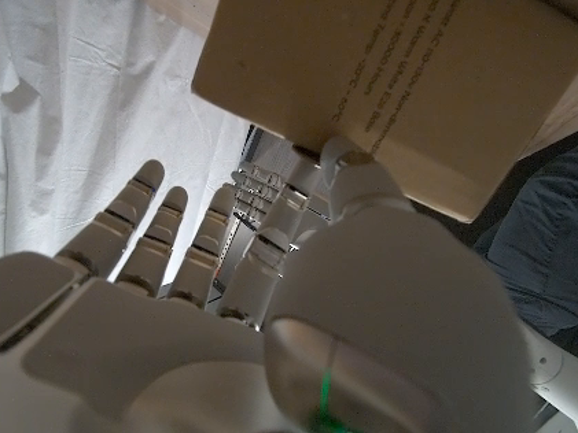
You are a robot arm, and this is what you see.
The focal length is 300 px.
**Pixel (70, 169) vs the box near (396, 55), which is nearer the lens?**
When pixel (70, 169) and the box near (396, 55) are compared by distance to the camera, the closer is the box near (396, 55).

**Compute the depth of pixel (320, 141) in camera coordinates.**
The camera sees pixel (320, 141) at a depth of 14.7 cm.

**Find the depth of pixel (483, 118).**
The distance from the camera to pixel (483, 118) is 15.4 cm.

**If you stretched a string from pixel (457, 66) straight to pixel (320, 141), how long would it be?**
distance from pixel (457, 66) to pixel (320, 141) is roughly 6.1 cm

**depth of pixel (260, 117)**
Relative to the camera, pixel (260, 117) sits at a depth of 14.0 cm.

